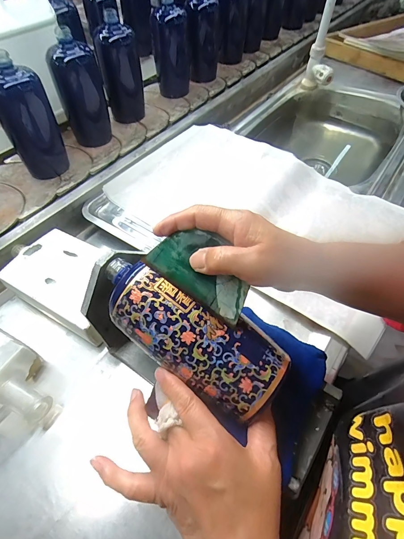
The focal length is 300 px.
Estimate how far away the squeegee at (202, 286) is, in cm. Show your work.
Opposite edges: (147, 253), (238, 320)
Actual size ≈ 9.6 cm
Apparent size = √((238 - 147)² + (320 - 253)²) = 113 px
Depth = focal length · actual size / apparent size = 300 · 9.6 / 113 = 25.5 cm
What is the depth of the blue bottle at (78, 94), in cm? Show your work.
Opposite edges: (59, 26), (101, 146)
Actual size ≈ 24.5 cm
Apparent size = √((101 - 59)² + (146 - 26)²) = 127 px
Depth = focal length · actual size / apparent size = 300 · 24.5 / 127 = 57.9 cm
